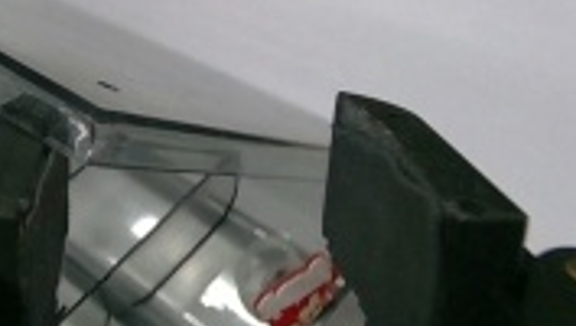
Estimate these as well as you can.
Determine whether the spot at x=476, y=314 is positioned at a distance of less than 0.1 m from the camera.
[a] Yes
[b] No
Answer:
a
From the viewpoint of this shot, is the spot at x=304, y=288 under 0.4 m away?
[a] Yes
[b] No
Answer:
a
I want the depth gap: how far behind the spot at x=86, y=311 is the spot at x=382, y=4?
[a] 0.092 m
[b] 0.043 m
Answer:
a
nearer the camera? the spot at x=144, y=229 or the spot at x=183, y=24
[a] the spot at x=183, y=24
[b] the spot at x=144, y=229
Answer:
b
